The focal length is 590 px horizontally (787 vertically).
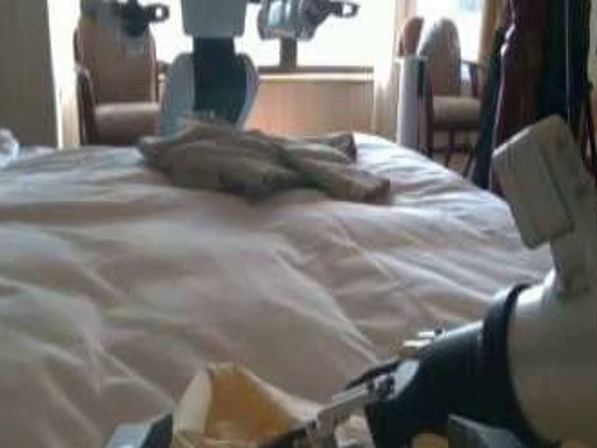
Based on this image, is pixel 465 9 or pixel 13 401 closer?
pixel 13 401

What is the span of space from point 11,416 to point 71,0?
340.0 cm

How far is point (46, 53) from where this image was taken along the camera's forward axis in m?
3.11

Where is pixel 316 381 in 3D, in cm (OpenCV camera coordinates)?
(1.8, 11.9, 59.3)

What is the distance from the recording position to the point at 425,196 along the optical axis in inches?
46.70

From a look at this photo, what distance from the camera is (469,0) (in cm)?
487.7

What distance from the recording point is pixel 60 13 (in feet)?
10.99

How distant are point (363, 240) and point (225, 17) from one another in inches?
40.85

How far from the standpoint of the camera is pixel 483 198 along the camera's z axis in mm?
1129

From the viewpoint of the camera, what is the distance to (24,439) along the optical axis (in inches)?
19.62

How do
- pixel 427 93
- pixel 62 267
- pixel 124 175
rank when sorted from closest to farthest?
1. pixel 62 267
2. pixel 124 175
3. pixel 427 93

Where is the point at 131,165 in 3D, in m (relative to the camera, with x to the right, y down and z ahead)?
(-0.390, -0.102, 1.369)

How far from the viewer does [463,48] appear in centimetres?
488.2

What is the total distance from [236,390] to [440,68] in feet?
12.72

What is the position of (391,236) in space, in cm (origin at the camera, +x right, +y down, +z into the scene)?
(14.2, 1.5, 91.5)

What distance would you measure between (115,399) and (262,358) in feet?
0.50

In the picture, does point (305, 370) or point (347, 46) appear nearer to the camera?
point (305, 370)

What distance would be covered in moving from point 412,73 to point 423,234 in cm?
278.1

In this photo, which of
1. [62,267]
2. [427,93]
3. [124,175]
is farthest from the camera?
[427,93]

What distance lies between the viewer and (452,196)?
3.818ft

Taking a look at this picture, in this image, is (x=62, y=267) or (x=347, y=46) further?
(x=347, y=46)

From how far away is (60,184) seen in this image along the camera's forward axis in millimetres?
1151

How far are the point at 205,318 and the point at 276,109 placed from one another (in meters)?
4.01
